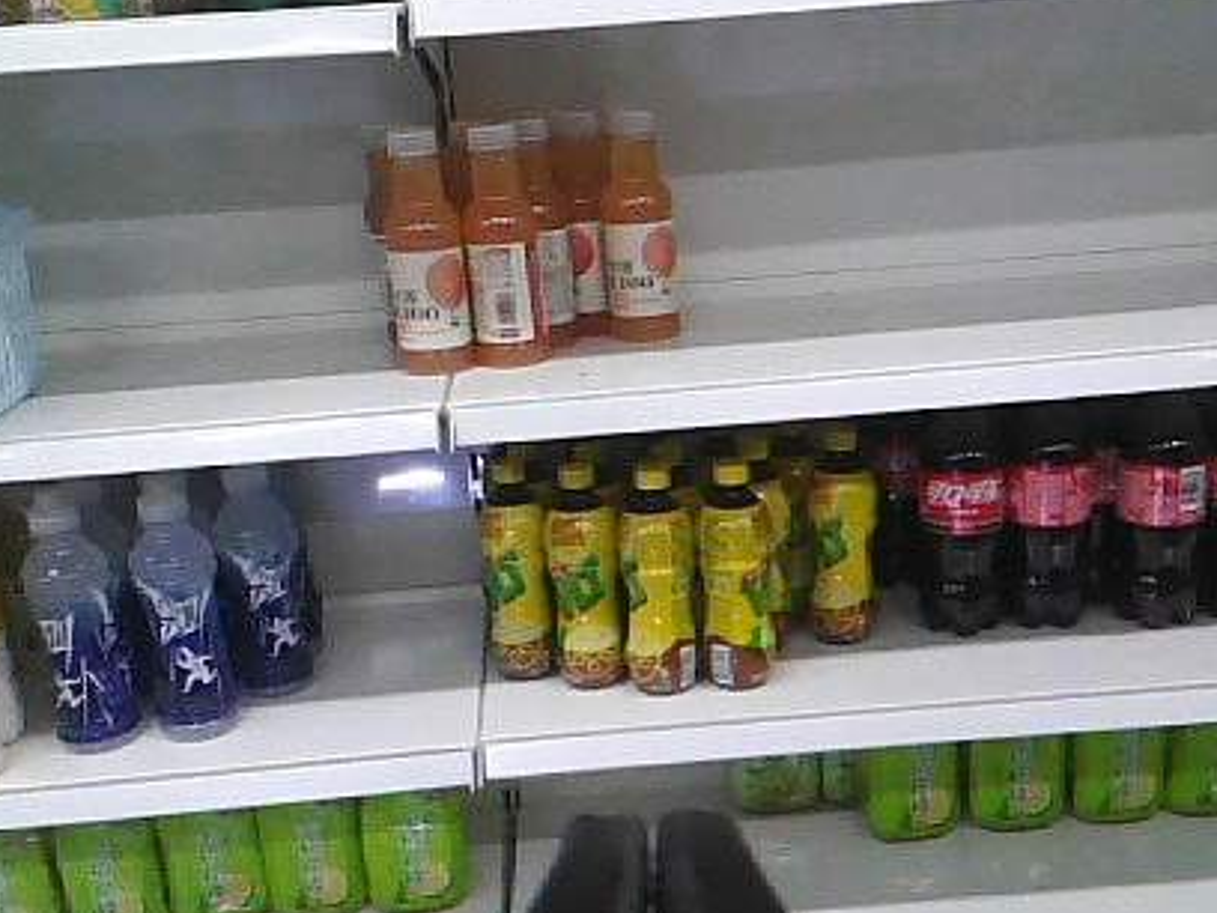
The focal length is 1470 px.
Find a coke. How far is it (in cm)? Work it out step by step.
Position in the image: (961, 457)
Opposite edges: (920, 523), (1003, 523)
Size in the image = 1003 - 920 = 83 px
True size ~ 7.5 cm
Depth = focal length * true size / size in the image = 1470 * 7.5 / 83 = 132.8 cm
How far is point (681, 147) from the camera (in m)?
1.424
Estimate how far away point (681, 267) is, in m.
1.461
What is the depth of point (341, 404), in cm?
117.6
